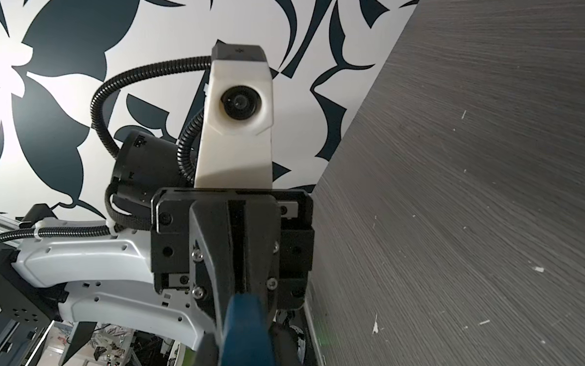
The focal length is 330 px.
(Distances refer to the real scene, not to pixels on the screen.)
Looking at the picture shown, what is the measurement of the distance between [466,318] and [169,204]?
10.65 inches

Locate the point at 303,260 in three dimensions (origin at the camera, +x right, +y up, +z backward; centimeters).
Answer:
(0.5, -4.5, -21.0)

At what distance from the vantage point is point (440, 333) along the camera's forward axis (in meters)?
0.326

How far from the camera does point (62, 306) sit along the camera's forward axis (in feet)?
1.224

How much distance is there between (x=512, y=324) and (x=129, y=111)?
0.639m

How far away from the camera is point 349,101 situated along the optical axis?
697 millimetres

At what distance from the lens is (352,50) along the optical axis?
654 mm

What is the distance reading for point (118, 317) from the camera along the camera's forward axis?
389mm

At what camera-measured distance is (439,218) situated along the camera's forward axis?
14.67 inches

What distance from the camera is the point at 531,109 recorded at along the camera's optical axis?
1.069 feet

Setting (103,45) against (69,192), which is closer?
(103,45)

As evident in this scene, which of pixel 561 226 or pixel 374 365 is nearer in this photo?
pixel 561 226

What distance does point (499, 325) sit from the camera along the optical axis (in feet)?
0.939

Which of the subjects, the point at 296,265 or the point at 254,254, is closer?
the point at 254,254

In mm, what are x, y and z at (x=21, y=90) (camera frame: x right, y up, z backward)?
(-525, 168, -556)

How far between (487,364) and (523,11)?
326mm

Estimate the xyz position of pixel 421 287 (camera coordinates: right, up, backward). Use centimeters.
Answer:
(12.8, -9.8, -36.2)

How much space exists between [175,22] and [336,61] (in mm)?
319

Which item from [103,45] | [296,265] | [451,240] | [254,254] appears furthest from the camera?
[103,45]

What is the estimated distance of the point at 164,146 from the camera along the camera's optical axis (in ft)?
0.844

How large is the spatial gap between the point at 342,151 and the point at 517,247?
14.28 inches

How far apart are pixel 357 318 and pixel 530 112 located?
0.275 metres

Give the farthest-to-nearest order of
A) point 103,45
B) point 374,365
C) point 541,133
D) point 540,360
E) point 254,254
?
point 103,45
point 374,365
point 541,133
point 540,360
point 254,254
